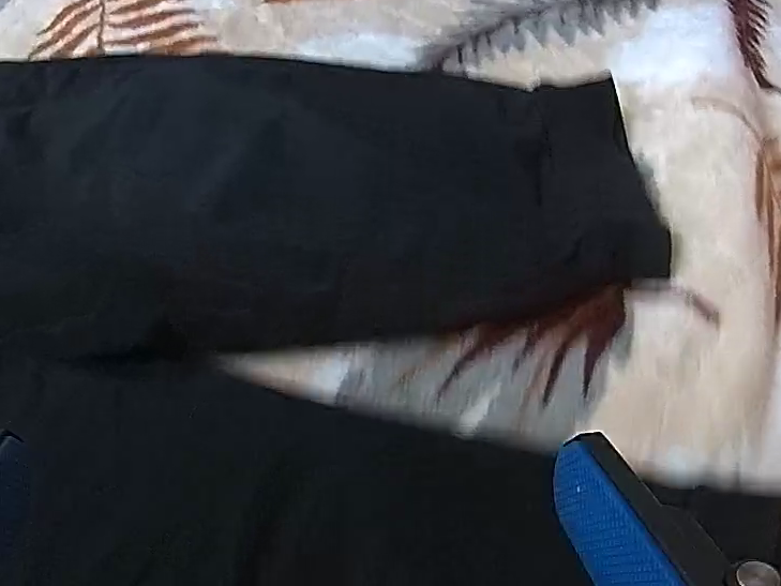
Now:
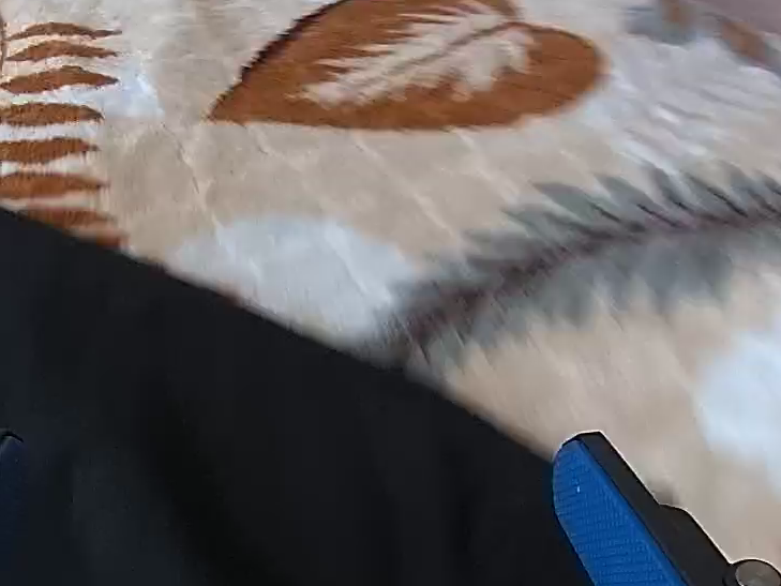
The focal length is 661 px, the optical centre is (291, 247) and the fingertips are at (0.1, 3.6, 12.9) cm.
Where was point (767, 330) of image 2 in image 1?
[633, 37]
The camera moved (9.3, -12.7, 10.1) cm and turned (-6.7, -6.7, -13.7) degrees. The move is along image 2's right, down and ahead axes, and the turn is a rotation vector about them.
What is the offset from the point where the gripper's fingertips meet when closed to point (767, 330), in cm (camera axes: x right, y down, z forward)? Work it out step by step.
In image 1: (633, 37)
Lens distortion: too large to triangulate
Depth ≈ 17.9 cm
Right of the camera ≈ 16.1 cm
Down from the camera ≈ 2.8 cm
From the fingertips = (right, down, depth) − fingertips = (16.1, 2.8, 17.9) − (0.1, 3.6, 12.9) = (16.0, -0.8, 5.0) cm
Between the fingers? no
